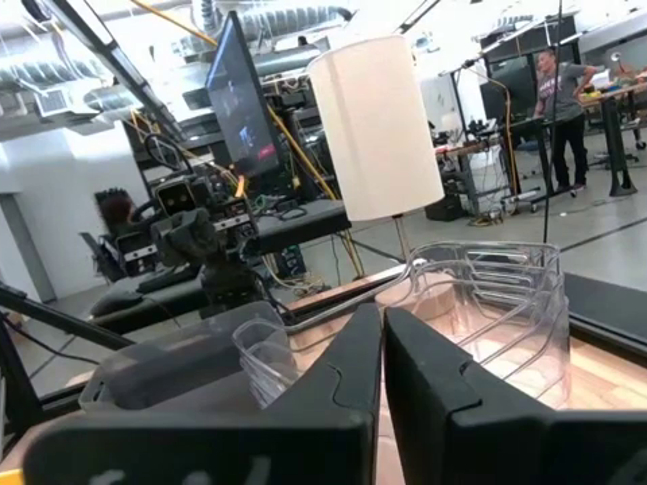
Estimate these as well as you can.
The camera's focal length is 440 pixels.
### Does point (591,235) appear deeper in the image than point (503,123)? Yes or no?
No

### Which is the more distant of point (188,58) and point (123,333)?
point (188,58)

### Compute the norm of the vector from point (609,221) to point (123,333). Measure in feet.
11.5

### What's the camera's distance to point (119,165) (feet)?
16.8

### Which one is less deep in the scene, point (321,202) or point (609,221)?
point (321,202)

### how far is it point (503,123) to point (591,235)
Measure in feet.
4.9

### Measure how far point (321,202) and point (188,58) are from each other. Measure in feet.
12.5

